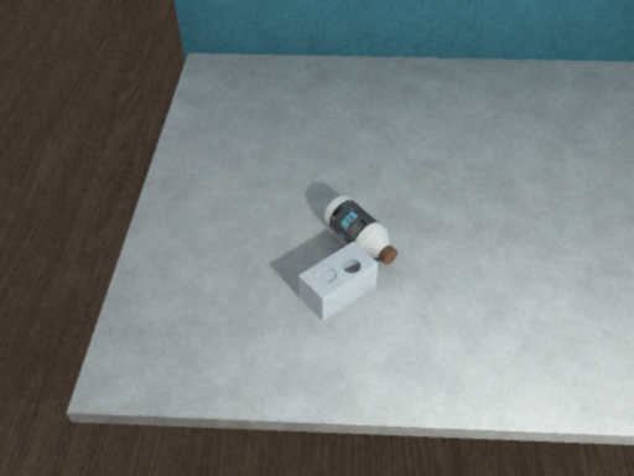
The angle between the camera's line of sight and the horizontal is 47 deg.
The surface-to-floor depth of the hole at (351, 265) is 24 millimeters.
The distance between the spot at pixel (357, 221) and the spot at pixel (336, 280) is 130 millimeters.
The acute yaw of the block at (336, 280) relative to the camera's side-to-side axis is 39 deg.
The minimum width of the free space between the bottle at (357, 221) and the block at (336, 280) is 12 millimeters.
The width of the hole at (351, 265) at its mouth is 29 millimeters.
